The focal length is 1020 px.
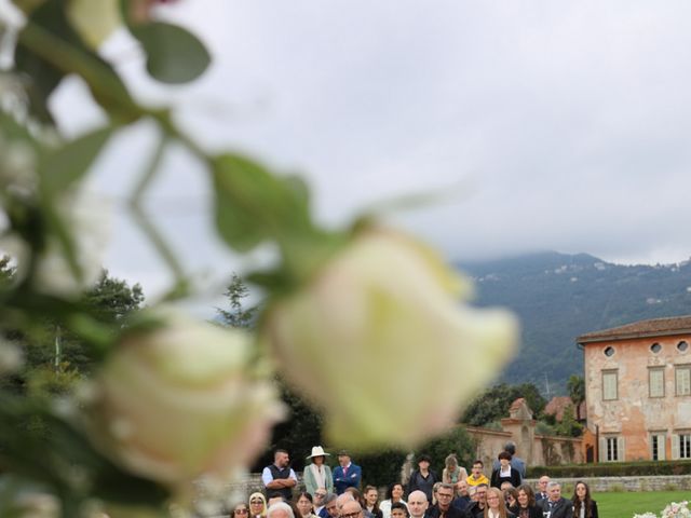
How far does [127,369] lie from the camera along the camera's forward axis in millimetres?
275

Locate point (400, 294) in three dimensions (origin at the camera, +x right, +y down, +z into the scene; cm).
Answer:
(1, 1, 25)

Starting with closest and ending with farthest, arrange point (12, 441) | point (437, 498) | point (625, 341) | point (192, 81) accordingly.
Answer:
point (12, 441)
point (192, 81)
point (437, 498)
point (625, 341)

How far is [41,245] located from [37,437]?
0.07 meters

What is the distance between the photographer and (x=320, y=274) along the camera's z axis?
0.80 feet

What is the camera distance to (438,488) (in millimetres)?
8961

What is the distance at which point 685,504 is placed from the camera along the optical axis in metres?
8.03

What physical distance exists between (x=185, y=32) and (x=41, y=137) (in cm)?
8

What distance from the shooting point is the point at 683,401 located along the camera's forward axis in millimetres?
39906

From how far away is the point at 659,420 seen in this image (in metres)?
40.1

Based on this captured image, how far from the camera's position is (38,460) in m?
0.29

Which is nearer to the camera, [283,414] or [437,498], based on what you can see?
[283,414]

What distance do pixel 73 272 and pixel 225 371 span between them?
0.20 feet

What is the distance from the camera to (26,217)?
0.98 feet

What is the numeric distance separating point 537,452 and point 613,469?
6.99 meters

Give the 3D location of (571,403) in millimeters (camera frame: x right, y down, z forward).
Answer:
(11577, 7377, 52094)

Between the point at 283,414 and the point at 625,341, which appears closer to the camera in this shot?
the point at 283,414

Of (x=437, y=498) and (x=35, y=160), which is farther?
(x=437, y=498)

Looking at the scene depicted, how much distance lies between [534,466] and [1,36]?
115 feet

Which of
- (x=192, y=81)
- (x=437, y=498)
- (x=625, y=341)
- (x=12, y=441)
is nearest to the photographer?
(x=12, y=441)

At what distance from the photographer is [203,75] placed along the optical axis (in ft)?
1.17

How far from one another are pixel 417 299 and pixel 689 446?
138 feet

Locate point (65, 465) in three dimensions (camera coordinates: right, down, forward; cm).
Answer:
(-8, 6, 30)
